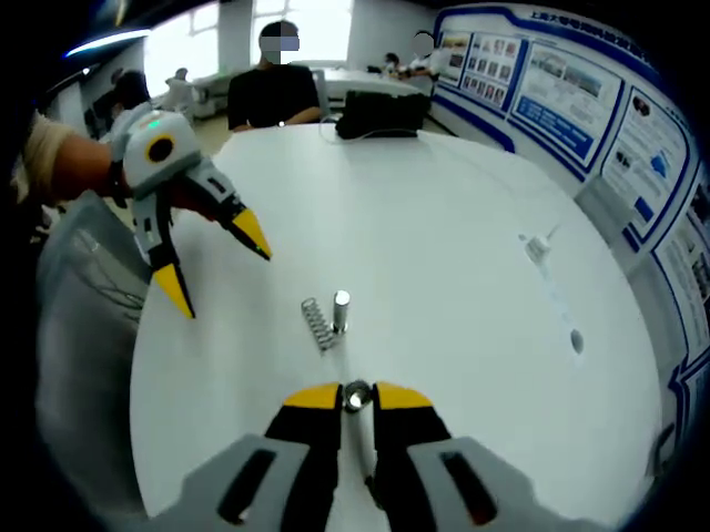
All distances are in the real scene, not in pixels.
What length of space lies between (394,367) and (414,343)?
33 millimetres

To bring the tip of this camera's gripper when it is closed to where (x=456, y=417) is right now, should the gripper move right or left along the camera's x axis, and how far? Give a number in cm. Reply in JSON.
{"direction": "right", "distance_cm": 8.7}

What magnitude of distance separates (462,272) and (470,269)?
0.054ft

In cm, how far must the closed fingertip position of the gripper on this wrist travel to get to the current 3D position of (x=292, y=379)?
9.2

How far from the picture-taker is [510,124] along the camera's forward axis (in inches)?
70.55

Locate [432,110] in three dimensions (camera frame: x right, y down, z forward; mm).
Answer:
(1303, -2924, 3279)

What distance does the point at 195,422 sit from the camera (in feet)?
0.459

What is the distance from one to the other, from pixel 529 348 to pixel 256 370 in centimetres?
30.7

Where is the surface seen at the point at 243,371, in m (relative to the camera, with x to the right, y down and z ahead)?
(-0.106, 0.090, 0.181)

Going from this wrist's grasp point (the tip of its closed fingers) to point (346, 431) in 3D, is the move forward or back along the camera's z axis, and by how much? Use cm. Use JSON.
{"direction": "forward", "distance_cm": 3.7}

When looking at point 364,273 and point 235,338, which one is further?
point 364,273

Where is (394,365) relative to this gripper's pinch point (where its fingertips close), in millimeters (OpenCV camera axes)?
(29, 24, 78)

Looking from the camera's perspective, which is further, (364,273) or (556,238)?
(556,238)

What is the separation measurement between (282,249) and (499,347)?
0.281 m

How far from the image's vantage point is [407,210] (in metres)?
0.344

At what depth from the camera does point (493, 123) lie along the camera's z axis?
2060mm

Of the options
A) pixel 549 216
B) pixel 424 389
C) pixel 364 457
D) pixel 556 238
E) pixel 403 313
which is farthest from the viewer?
pixel 549 216

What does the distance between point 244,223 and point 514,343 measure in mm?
313

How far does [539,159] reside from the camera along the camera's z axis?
5.178 ft

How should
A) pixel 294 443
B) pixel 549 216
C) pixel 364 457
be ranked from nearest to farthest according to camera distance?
1. pixel 294 443
2. pixel 364 457
3. pixel 549 216

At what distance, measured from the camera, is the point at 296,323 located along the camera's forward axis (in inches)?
8.57

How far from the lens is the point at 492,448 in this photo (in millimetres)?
152

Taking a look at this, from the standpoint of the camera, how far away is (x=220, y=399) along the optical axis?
0.160m

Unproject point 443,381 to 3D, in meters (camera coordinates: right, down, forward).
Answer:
(0.080, 0.104, 0.196)

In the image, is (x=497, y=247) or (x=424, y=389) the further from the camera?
(x=497, y=247)

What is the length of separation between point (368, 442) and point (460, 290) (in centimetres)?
19.7

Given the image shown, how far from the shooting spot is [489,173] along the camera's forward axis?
500mm
